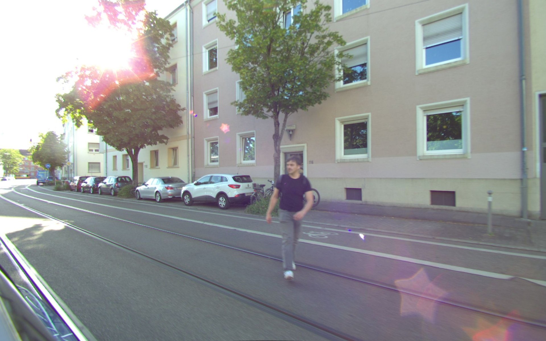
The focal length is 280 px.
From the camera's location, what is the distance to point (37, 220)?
10105mm

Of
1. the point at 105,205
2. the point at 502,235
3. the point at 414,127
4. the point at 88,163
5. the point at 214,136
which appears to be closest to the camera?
the point at 502,235

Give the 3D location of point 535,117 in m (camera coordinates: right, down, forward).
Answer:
(7.95, -1.50, 8.46)

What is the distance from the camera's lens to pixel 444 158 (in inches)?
393

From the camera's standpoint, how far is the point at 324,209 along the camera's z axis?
11.8 metres

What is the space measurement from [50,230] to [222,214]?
5.90m

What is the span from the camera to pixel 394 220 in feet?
30.6

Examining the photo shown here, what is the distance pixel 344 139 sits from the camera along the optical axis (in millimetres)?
12877

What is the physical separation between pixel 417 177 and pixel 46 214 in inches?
582

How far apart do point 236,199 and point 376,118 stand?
6746mm

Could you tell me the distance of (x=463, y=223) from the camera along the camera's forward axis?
8.17 metres

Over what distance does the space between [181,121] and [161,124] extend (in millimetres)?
3301

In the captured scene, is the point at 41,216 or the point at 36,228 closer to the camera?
the point at 36,228

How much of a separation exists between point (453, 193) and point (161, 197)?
46.1ft

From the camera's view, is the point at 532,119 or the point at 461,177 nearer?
the point at 532,119

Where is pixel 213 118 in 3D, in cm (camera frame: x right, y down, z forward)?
(-379, -336, 1936)

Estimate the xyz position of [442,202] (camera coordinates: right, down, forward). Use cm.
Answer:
(625, 114, 1019)

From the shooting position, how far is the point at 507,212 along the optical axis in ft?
29.0

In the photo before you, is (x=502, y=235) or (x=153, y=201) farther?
(x=153, y=201)

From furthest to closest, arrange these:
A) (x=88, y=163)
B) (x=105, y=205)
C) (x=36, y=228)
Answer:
1. (x=88, y=163)
2. (x=105, y=205)
3. (x=36, y=228)

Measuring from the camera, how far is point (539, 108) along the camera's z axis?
8.40 m

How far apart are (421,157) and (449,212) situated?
6.78 ft

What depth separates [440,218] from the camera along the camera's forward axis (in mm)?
8881
